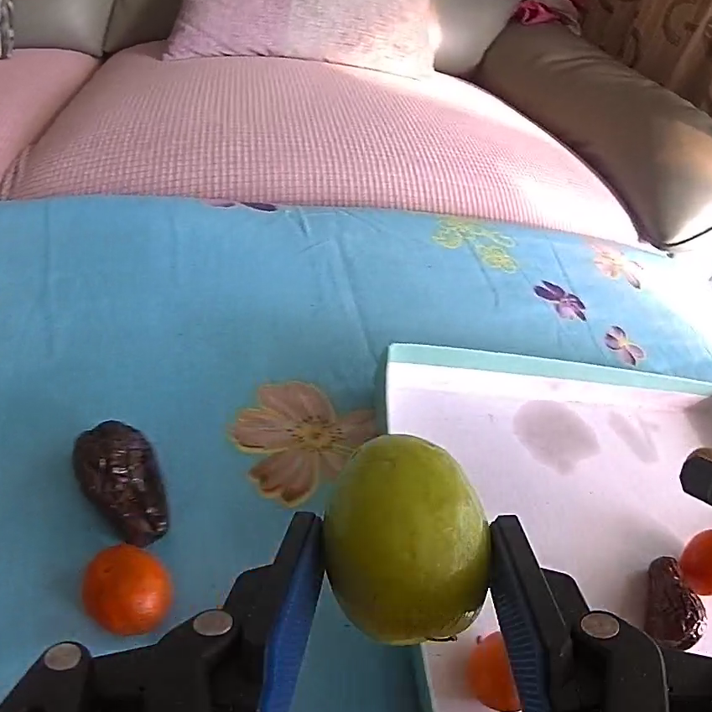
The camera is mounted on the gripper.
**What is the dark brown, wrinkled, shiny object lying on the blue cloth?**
It looks like a dried date.

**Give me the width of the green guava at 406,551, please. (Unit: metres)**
0.037

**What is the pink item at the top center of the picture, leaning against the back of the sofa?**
A pillow

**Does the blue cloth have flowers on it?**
Yes, it does.

